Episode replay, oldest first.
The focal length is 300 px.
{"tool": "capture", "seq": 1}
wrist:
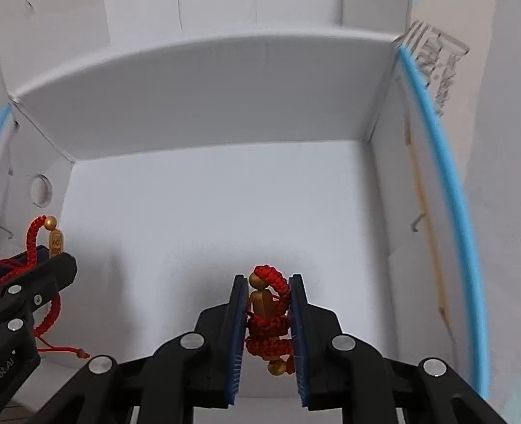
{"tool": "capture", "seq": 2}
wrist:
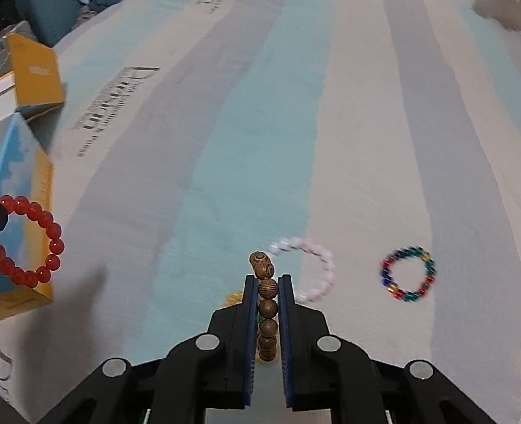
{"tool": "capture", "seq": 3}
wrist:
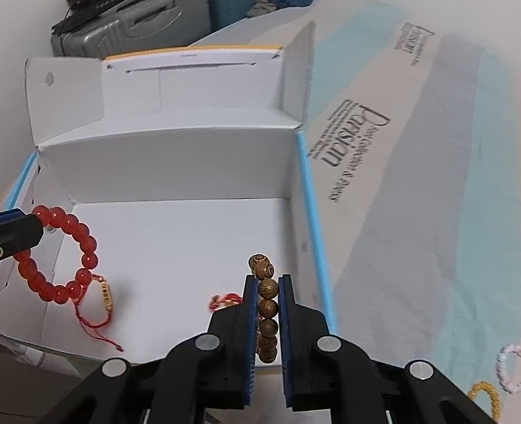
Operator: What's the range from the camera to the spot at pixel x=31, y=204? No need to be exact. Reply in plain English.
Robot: Its depth is about 292 millimeters.
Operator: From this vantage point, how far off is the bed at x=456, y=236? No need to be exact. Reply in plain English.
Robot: About 372 millimeters from the camera.
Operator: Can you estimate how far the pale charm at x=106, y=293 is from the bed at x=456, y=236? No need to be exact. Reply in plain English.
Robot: It comes to 480 millimeters.
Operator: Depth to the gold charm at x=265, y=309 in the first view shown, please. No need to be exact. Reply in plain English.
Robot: About 107 millimeters from the camera.
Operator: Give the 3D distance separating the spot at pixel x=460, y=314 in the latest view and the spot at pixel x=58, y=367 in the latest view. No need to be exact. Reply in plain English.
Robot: It comes to 506 millimeters.
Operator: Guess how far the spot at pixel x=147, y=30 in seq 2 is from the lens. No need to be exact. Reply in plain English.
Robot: 654 millimeters or so.
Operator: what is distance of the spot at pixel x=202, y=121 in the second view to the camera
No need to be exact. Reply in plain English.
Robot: Approximately 427 millimeters.
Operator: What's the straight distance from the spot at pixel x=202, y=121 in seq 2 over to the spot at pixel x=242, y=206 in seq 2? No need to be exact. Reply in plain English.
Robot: Roughly 169 millimeters in a straight line.
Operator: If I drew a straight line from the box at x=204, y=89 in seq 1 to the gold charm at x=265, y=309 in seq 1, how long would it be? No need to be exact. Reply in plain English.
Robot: I get 176 millimeters.
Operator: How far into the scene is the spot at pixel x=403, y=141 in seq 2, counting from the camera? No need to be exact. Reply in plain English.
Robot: Approximately 401 millimeters.
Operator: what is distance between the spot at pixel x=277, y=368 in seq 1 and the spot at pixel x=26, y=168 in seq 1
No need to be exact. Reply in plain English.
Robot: Roughly 282 millimeters in a straight line.
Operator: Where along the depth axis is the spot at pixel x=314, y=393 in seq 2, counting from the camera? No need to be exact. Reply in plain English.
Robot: Looks like 60 millimeters.
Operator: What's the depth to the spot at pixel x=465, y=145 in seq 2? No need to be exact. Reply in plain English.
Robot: Its depth is about 397 millimeters.
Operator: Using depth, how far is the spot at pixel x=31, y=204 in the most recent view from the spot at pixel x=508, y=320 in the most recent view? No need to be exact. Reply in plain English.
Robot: 649 millimeters
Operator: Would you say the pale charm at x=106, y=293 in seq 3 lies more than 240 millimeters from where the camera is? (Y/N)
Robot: Y.
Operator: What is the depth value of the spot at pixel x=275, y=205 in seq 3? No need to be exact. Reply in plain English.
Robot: 394 millimeters.
